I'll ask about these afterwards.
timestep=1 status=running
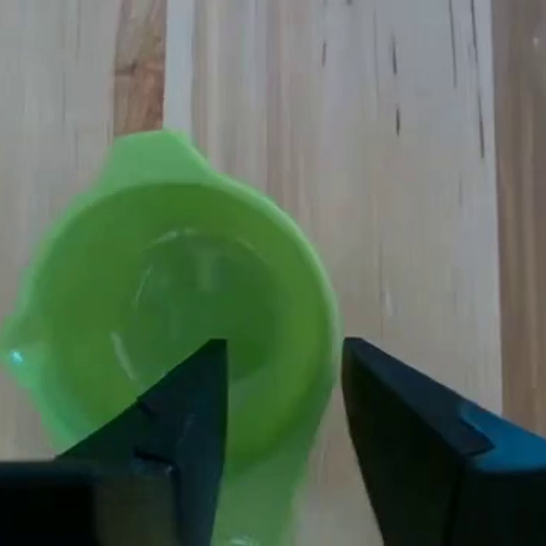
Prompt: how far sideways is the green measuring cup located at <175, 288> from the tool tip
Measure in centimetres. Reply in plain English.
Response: 2.8 cm to the left to line up with the green measuring cup located at <175, 288>.

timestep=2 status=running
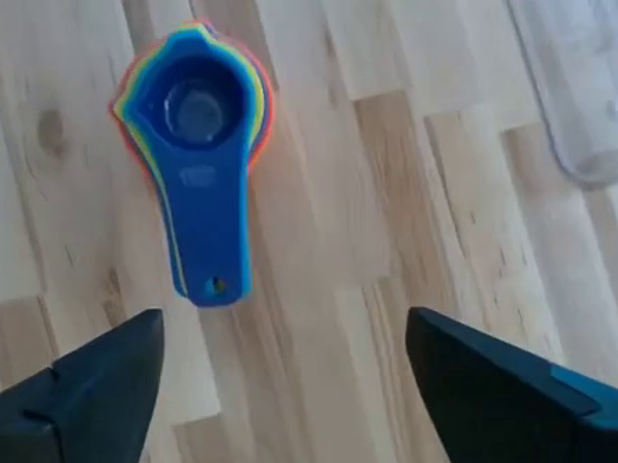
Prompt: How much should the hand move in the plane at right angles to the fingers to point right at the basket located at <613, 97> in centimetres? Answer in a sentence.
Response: The offset is 23.8 cm to the right and 4.7 cm up.

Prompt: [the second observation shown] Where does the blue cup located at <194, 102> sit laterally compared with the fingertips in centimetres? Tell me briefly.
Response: Should be 3.8 cm to the left.

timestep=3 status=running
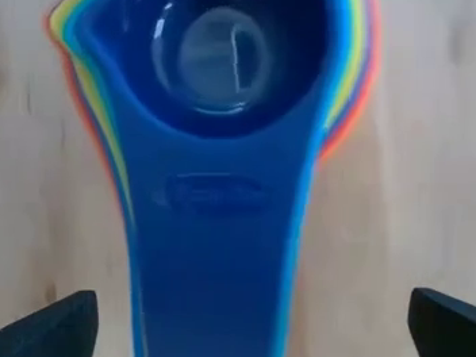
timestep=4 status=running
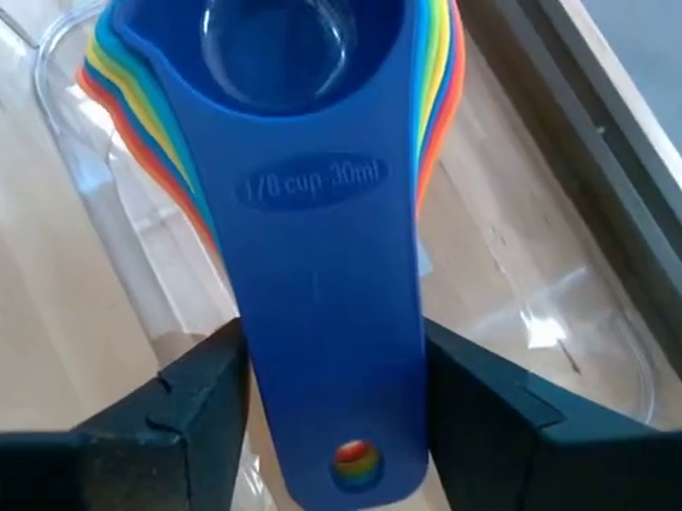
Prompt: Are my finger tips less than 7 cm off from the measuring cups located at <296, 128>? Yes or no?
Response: yes

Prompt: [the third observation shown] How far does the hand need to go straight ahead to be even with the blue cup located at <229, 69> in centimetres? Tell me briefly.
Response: The blue cup located at <229, 69>: 1.6 cm.

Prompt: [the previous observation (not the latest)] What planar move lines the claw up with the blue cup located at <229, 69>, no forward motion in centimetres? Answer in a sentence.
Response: The move is 0.7 cm to the left and 5.6 cm up.

